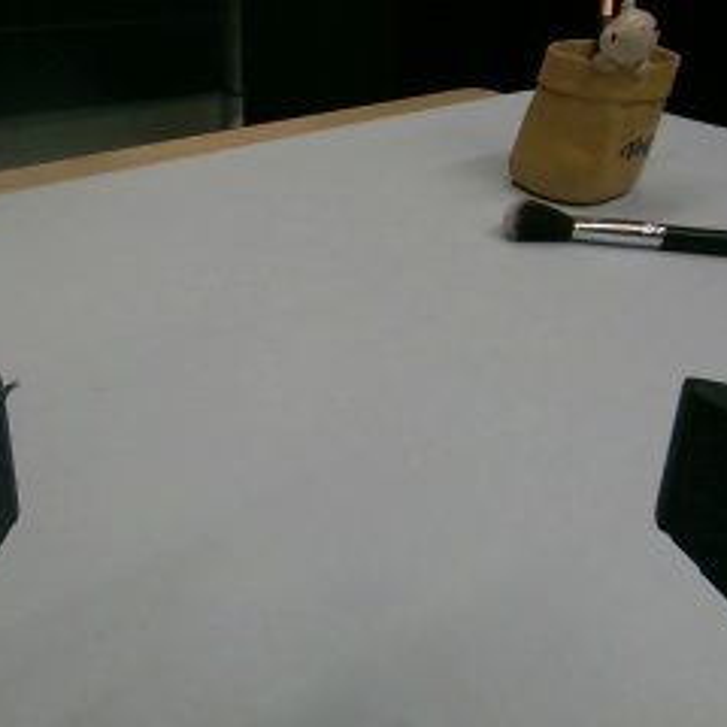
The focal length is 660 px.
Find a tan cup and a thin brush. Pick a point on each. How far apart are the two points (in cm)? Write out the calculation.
Tan cup: at (583, 143), depth ~ 36.4 cm
Thin brush: at (540, 222), depth ~ 33.7 cm
Gap in the image plane ~ 6.1 cm
Depth gap = 36.4 - 33.7 = 2.7 cm
Total distance = sqrt(gap in the image plane**2 + depth gap**2) = sqrt(6.1**2 + 2.7**2) = 6.7 cm
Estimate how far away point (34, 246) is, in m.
0.33
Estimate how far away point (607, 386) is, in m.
0.24
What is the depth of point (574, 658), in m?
0.16
